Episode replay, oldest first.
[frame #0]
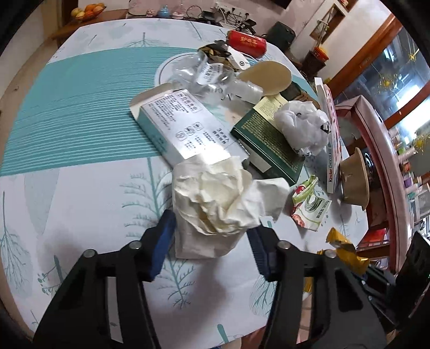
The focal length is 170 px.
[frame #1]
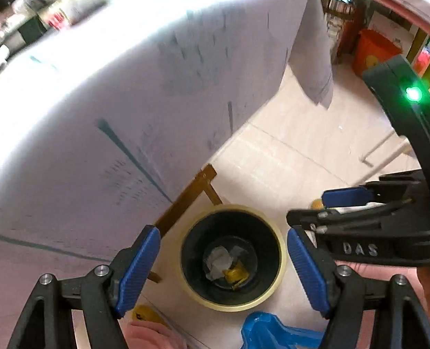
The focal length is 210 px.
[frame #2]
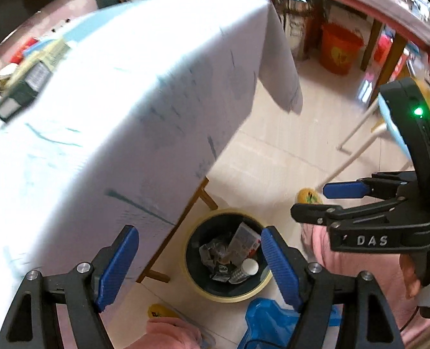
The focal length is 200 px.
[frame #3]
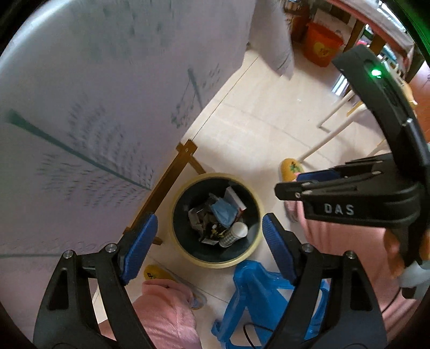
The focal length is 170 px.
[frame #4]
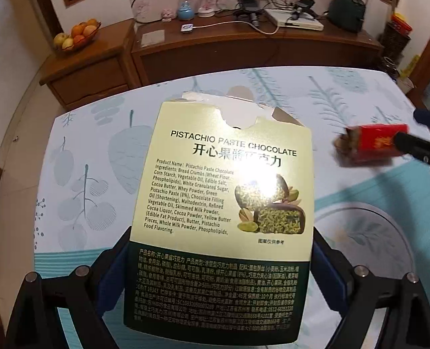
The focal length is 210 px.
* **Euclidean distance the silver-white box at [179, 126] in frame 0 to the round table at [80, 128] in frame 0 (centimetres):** 11.2
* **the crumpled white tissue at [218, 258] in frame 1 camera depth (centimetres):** 65.0
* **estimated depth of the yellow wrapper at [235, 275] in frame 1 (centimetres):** 62.4
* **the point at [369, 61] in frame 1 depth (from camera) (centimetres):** 92.9
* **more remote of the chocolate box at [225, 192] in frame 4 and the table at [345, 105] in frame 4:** table
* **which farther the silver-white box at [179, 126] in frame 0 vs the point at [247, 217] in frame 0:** silver-white box at [179, 126] in frame 0
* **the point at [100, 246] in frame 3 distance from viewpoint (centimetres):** 13.6
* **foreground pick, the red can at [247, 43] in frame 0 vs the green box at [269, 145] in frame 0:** green box
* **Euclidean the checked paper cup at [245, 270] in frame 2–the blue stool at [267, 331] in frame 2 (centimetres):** 22.5
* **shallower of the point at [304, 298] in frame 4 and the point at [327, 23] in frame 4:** point at [304, 298] in frame 4
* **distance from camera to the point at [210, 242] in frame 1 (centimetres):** 67.3
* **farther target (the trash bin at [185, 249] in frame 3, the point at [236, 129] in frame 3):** point at [236, 129] in frame 3
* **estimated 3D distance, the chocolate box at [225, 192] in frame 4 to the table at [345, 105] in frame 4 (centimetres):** 25.0
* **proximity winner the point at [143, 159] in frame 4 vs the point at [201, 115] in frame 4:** point at [201, 115] in frame 4
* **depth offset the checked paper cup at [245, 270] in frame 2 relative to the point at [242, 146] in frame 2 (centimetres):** -36.3
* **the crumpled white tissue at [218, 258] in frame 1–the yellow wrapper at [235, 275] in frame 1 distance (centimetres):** 8.0
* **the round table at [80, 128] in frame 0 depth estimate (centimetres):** 13.2
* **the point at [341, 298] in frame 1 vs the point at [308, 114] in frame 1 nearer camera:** point at [341, 298] in frame 1
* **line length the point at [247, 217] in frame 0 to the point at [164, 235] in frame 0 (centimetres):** 5.0
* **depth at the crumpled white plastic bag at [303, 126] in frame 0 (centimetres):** 13.1
